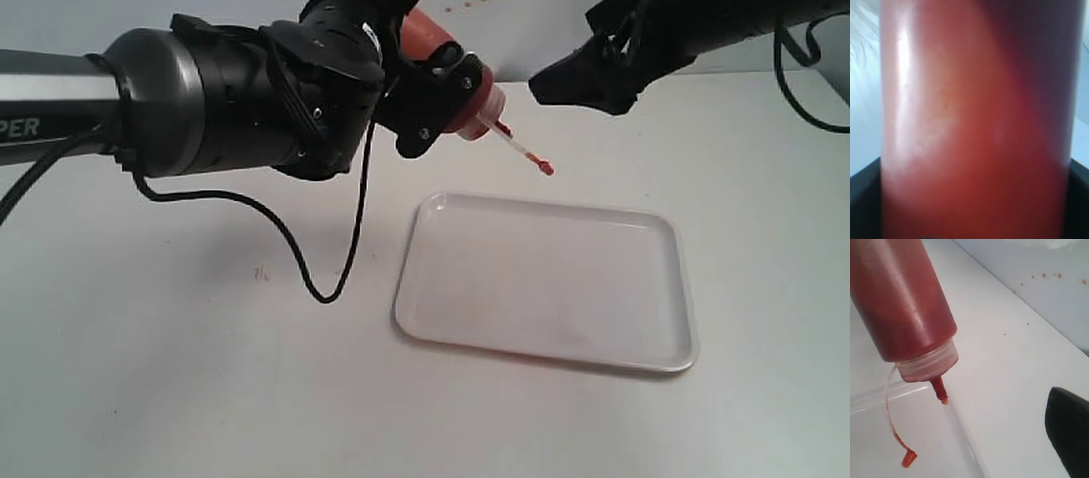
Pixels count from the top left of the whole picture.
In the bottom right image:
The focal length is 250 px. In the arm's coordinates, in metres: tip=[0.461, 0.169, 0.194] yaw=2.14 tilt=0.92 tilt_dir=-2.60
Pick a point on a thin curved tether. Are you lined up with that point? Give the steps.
Thin curved tether: at (887, 409)
Going straight down, the gripper lands at: (931, 469)
Gap right in the picture ≈ -0.061 m
Gap up in the picture ≈ 0.071 m
Picture right, in the arm's axes = (cos(yaw), sin(yaw)) = (cos(2.14), sin(2.14)) = (-0.539, 0.842)
Picture up, in the arm's axes = (-sin(yaw), cos(yaw)) = (-0.842, -0.539)
Move = gap right × picture right + gap up × picture up = -0.061 × (-0.539, 0.842) + 0.071 × (-0.842, -0.539) = (-0.027, -0.090) m
New position = tip + move = (0.461, 0.169) + (-0.027, -0.090) = (0.434, 0.079) m
Distance to move = √((-0.027)² + (-0.090)²) = 0.094 m
Lined up (within 0.02 m)? 0.094 ≥ 0.02, so no
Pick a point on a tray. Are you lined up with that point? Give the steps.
Tray: at (932, 444)
Going straight down, the gripper lands at: (931, 469)
Gap right in the picture ≈ -0.001 m
Gap up in the picture ≈ 0.029 m
Picture right, in the arm's axes = (cos(yaw), sin(yaw)) = (cos(2.14), sin(2.14)) = (-0.539, 0.842)
Picture up, in the arm's axes = (-sin(yaw), cos(yaw)) = (-0.842, -0.539)
Move = gap right × picture right + gap up × picture up = -0.001 × (-0.539, 0.842) + 0.029 × (-0.842, -0.539) = (-0.024, -0.016) m
New position = tip + move = (0.461, 0.169) + (-0.024, -0.016) = (0.437, 0.153) m
Distance to move = √((-0.024)² + (-0.016)²) = 0.029 m
Lined up (within 0.02 m)? 0.029 ≥ 0.02, so no
